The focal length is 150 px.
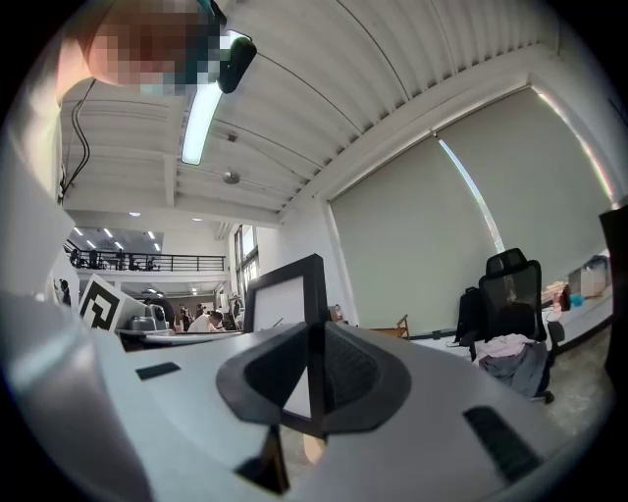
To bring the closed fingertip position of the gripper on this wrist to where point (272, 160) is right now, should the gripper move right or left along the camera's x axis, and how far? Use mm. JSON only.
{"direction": "left", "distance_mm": 618}

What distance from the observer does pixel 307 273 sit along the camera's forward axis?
5.04 inches

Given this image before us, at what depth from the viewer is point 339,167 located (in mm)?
2020

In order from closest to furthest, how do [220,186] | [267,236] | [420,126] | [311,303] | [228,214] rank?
1. [311,303]
2. [420,126]
3. [220,186]
4. [228,214]
5. [267,236]

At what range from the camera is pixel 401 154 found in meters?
1.612

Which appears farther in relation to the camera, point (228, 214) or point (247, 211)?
point (247, 211)

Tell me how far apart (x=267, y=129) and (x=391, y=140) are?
4.909ft

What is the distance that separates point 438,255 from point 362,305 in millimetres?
1171

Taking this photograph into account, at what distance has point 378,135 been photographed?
5.122ft

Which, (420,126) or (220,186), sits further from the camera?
(220,186)

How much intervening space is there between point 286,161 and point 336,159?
0.750m

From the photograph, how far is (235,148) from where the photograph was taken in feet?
4.925

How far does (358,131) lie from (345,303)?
2.345 metres

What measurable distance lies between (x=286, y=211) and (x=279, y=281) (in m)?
2.999

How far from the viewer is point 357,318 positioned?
1.980 m

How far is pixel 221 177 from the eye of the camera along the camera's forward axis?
185.7 cm

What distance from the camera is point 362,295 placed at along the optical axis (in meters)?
1.986

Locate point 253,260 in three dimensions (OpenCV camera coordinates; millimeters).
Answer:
(-2078, 332, 4655)

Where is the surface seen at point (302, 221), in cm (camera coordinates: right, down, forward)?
(-25.9, -53.7, 268.4)

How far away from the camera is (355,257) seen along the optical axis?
211.1cm

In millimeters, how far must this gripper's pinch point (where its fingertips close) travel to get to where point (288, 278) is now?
43

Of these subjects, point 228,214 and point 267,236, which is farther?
point 267,236

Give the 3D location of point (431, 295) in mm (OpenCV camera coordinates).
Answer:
(1263, 502, 1363)

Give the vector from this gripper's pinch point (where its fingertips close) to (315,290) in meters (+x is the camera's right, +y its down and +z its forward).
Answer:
(0.006, -0.019, 0.014)

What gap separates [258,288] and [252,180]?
2.456m

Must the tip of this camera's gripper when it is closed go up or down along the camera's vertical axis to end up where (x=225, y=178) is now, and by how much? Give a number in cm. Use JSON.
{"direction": "up", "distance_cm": 87.7}

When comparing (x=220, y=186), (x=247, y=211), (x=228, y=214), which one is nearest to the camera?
(x=220, y=186)
